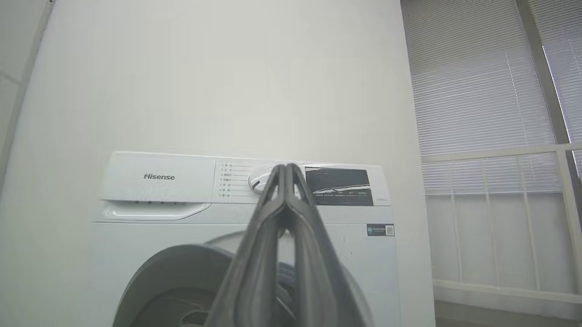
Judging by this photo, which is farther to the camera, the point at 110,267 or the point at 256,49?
the point at 256,49

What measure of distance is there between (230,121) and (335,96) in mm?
554

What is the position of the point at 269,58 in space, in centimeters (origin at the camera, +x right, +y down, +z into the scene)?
(-9.8, -50.0, 111.7)

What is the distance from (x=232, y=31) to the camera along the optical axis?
1096 millimetres

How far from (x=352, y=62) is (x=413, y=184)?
73.5cm

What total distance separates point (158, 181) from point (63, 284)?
82.7 centimetres

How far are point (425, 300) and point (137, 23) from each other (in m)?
1.96

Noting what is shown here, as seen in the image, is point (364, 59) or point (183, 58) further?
point (364, 59)

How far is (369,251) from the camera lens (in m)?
0.47

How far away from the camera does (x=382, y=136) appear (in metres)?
1.18

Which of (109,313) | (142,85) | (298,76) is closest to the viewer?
(109,313)

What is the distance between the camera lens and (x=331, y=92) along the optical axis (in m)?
1.16

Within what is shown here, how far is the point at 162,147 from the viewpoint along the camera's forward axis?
91.1 centimetres

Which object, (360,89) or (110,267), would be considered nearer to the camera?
(110,267)

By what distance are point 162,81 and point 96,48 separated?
318 mm

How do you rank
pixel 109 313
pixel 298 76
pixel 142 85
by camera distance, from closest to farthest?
pixel 109 313, pixel 142 85, pixel 298 76

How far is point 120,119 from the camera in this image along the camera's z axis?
3.005 feet

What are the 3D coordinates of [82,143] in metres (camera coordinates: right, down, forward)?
(-0.828, -0.056, 0.868)

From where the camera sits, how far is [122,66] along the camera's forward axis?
3.128ft

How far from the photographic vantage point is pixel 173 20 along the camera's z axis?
1038 millimetres

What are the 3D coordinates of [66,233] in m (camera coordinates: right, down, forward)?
(-0.854, 0.290, 0.815)

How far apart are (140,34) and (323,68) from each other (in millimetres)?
887

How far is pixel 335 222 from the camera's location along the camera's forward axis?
18.59 inches
